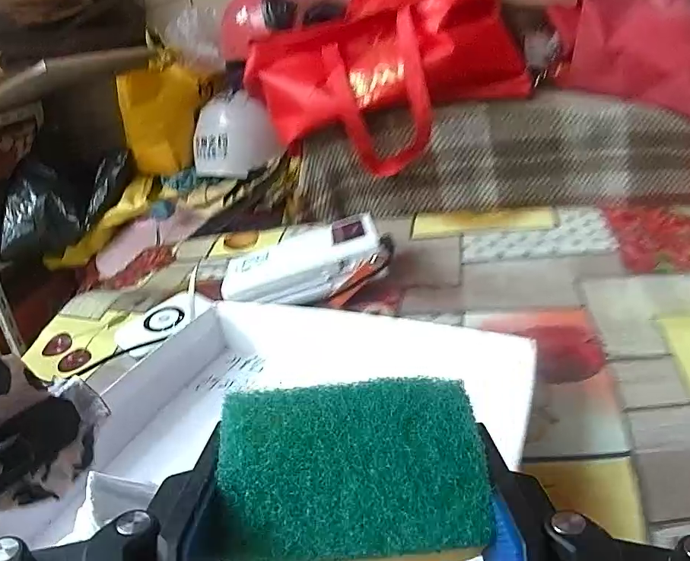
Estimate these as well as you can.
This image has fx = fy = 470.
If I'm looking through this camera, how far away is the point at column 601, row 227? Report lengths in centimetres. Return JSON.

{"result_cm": 43.1}

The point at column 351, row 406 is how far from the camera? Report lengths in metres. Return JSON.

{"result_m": 0.100}

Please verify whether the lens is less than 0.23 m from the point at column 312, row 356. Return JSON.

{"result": false}

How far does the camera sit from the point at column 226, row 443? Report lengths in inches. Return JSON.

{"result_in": 3.8}

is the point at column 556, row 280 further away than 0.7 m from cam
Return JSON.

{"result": false}

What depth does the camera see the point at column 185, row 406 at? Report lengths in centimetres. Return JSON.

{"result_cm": 31.5}

